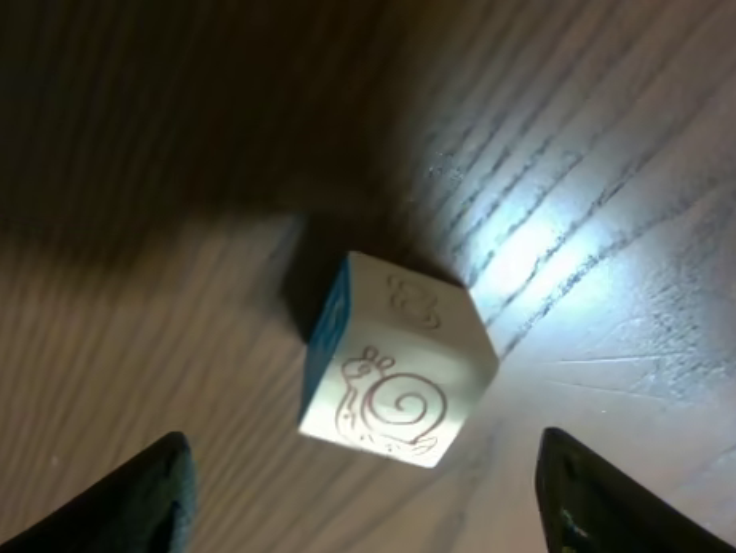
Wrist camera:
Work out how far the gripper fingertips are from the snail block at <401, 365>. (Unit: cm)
Distance is 2.2 cm.
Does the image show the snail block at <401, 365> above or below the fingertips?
In the image, the snail block at <401, 365> is above the fingertips.
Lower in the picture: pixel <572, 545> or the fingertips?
Pixel <572, 545> is lower in the picture.
